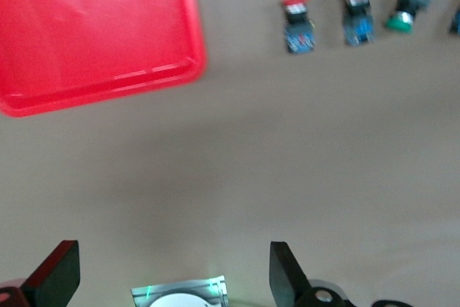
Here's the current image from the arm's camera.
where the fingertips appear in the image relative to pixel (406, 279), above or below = above
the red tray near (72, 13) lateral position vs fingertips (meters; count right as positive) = -0.171
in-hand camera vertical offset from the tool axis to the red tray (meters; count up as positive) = 0.199
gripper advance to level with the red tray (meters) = 0.322
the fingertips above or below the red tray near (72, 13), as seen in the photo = below
